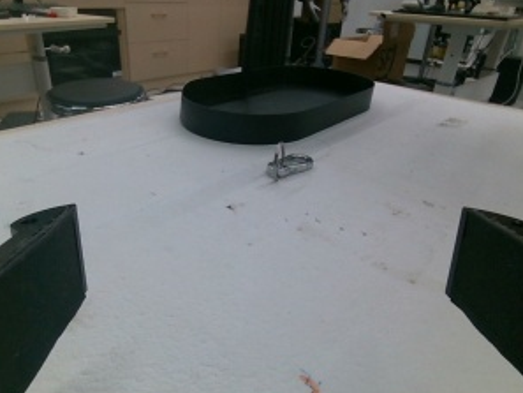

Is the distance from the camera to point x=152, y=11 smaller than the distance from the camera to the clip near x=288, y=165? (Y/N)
N
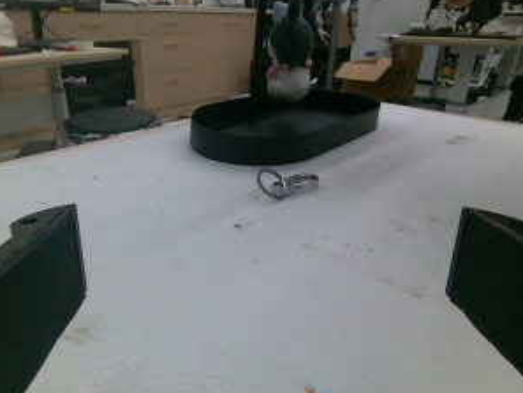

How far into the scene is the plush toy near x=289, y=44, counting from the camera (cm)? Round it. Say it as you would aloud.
forty-seven centimetres
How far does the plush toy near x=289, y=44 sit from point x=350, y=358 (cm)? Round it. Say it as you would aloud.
forty centimetres
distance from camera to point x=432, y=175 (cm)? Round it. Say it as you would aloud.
thirty-eight centimetres
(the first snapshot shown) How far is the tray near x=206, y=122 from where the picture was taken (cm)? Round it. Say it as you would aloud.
thirty-seven centimetres
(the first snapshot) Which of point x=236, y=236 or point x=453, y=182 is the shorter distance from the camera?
point x=236, y=236
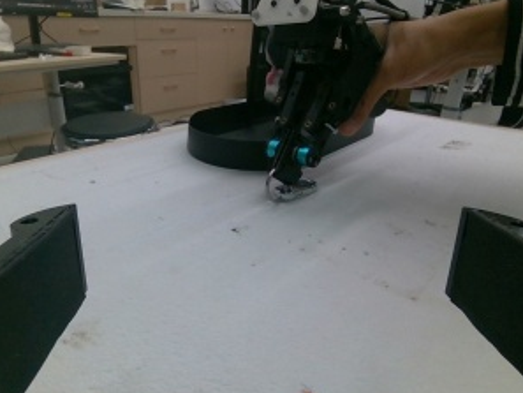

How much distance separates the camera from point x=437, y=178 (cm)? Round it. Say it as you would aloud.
thirty-nine centimetres
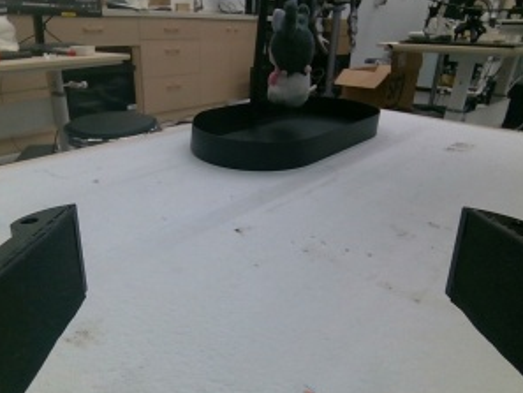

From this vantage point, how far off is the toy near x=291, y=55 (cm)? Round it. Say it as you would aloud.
forty-seven centimetres
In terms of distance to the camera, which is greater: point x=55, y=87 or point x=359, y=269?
point x=55, y=87
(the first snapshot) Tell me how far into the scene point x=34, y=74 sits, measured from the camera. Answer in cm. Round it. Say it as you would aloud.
one hundred seventy-seven centimetres
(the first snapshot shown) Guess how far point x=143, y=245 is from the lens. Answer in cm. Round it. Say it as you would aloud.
twenty-two centimetres
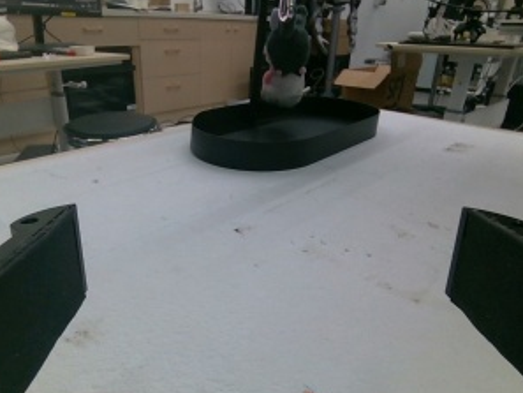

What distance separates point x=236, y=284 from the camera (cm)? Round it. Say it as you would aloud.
twenty-two centimetres
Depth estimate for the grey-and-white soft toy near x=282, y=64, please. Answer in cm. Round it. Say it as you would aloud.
forty-nine centimetres
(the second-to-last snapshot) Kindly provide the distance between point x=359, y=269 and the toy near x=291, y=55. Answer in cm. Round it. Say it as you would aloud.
thirty-two centimetres
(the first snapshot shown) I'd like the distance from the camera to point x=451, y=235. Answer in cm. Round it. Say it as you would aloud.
twenty-six centimetres
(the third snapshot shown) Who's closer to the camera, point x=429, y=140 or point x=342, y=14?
point x=342, y=14
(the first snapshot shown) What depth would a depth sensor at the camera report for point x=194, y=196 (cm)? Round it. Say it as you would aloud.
twenty-seven centimetres
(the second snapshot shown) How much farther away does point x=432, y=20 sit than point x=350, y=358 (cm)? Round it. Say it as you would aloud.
two hundred five centimetres
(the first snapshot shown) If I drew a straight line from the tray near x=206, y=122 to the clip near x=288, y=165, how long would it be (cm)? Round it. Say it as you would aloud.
ten centimetres
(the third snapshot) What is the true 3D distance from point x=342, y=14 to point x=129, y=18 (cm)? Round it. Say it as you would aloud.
two hundred fifty-seven centimetres
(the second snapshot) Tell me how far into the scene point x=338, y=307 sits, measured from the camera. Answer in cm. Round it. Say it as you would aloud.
twenty centimetres
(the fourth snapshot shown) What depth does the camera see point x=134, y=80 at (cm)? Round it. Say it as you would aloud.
two hundred sixty-four centimetres
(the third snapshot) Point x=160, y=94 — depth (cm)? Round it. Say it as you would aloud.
two hundred eighty-two centimetres
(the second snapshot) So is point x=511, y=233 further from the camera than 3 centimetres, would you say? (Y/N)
Y
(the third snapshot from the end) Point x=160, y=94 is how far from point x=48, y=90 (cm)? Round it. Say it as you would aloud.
one hundred nine centimetres
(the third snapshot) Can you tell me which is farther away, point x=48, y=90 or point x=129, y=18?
point x=129, y=18
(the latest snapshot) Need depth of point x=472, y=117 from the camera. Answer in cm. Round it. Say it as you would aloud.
two hundred forty-one centimetres
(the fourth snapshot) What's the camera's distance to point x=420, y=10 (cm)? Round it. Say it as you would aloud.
three hundred twenty-six centimetres
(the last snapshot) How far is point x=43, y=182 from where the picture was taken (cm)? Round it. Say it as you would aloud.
thirty-three centimetres
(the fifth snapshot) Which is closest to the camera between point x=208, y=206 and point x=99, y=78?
point x=208, y=206
